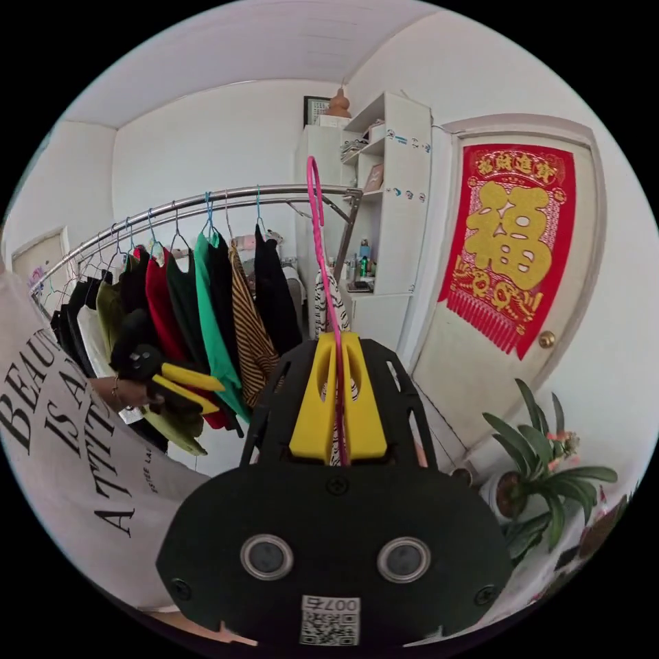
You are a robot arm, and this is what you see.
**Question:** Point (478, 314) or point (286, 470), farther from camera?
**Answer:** point (478, 314)

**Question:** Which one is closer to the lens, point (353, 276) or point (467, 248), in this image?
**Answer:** point (467, 248)

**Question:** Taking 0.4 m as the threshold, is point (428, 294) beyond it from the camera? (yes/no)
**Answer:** yes

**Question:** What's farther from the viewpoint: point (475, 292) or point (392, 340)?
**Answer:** point (392, 340)

